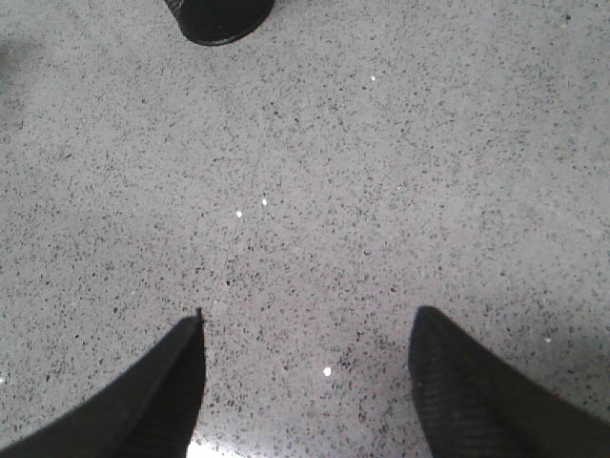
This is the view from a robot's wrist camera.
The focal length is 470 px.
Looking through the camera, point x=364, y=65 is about 12.7in away.
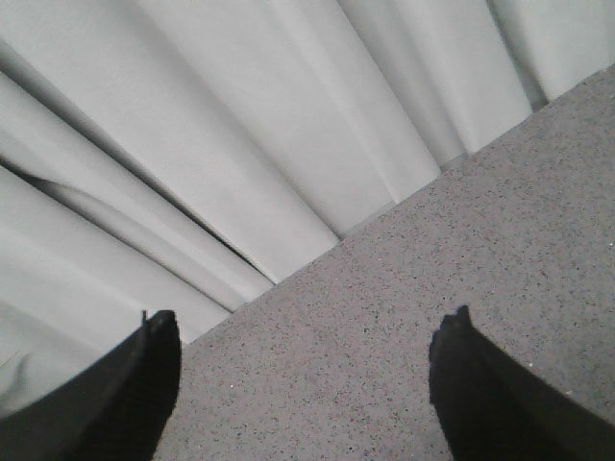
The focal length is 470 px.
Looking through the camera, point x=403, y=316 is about 20.2in away.
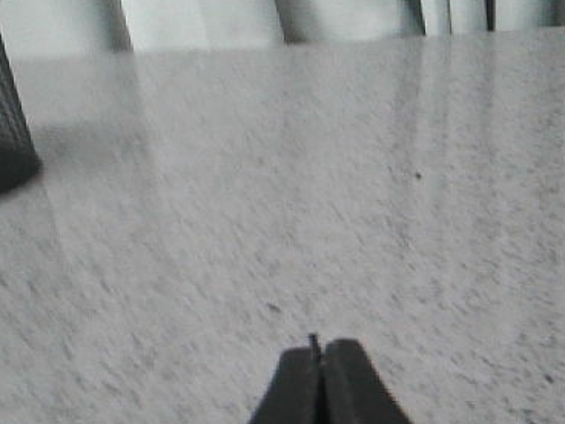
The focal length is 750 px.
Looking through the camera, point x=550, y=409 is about 8.6in away.
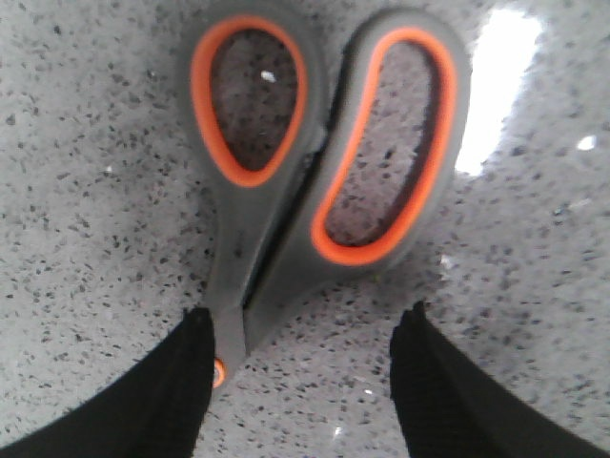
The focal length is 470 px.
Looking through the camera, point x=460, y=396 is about 3.0in away.
